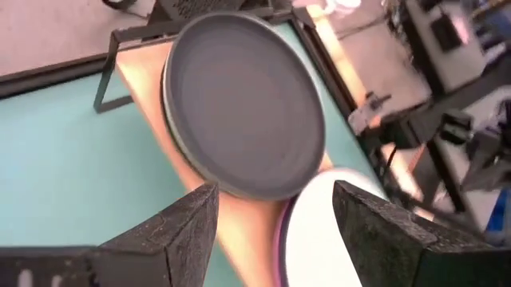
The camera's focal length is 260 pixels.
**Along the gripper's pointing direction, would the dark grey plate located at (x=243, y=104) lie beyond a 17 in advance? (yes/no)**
No

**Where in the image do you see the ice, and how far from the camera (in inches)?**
I don't see the ice anywhere in the frame.

